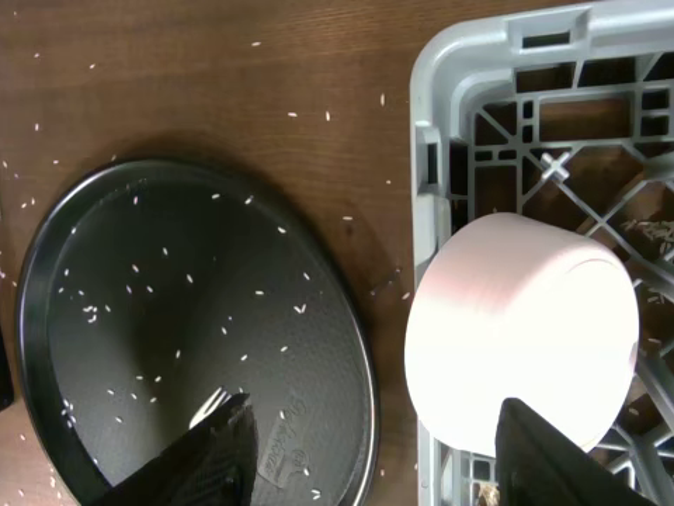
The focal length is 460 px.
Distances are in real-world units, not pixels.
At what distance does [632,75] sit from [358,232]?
18.7 cm

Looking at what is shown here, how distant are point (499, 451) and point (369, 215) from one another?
234 mm

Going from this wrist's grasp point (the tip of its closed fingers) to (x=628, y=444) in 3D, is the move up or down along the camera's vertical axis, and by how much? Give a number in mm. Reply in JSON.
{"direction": "down", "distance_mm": 76}

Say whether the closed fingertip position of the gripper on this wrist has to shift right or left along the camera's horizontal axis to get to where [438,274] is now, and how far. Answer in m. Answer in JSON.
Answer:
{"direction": "right", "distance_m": 0.037}

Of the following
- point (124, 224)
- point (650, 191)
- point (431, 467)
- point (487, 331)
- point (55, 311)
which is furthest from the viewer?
point (55, 311)

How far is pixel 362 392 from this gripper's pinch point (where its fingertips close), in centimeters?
24.0

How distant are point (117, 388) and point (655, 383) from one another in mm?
420

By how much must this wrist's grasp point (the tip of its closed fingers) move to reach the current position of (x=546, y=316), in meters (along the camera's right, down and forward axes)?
(0.073, -0.010, 0.073)

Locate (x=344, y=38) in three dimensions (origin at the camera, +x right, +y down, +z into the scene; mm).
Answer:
(6, -145, 308)

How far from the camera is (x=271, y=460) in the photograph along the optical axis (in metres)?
0.37

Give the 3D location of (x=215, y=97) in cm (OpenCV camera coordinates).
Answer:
(-9.2, -11.8, 35.4)

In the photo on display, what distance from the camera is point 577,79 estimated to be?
22.6 cm

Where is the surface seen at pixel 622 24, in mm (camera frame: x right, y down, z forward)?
(107, -86, 162)

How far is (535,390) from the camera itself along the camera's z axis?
0.557 feet

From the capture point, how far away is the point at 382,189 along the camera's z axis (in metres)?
0.31

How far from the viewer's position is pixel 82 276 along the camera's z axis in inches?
16.88

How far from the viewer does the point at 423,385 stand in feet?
0.63

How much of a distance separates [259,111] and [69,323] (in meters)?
0.28

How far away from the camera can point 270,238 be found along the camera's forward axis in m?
0.34

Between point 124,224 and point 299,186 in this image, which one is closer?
point 299,186

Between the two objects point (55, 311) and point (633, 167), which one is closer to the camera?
point (633, 167)

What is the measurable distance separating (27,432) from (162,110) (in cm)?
37.3

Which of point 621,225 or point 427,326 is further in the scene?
point 621,225

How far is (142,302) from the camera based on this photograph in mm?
403

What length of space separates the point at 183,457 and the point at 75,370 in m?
0.45

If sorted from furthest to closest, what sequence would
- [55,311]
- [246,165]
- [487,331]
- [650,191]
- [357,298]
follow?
[55,311] > [246,165] > [357,298] > [650,191] > [487,331]

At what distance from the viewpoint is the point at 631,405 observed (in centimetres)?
26.0
